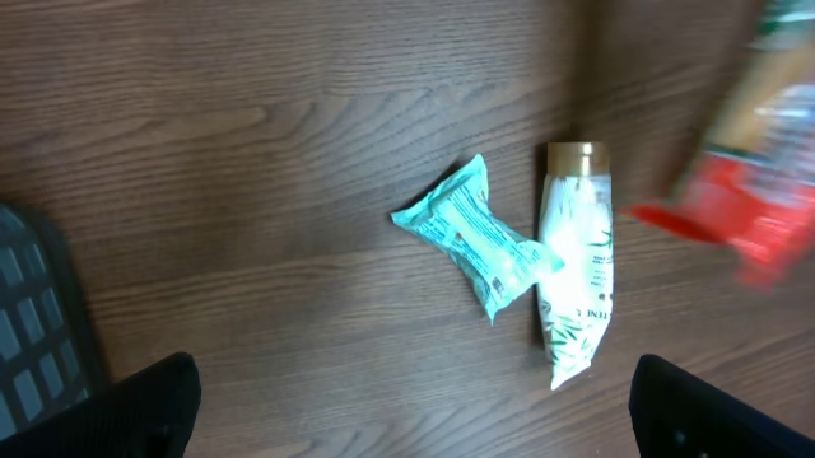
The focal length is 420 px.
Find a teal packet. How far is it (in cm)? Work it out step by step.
Pixel: (504, 261)
Edges: (437, 188), (518, 294)
Apparent size = sqrt((518 - 437)^2 + (294 - 188)^2) = 133 px
Actual size ≈ 11.0 cm
Distance from the camera = focal length * actual size / apparent size = 420 * 11.0 / 133 = 34.7 cm
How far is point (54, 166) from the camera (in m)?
0.304
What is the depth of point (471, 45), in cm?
33.5
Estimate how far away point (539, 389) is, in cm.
39.3
